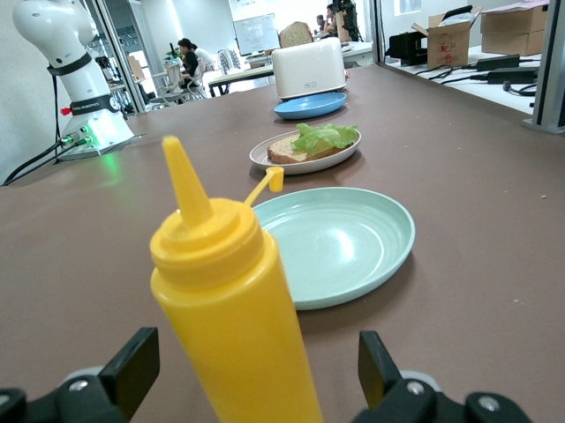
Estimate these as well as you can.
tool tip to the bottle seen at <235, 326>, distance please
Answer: 59mm.
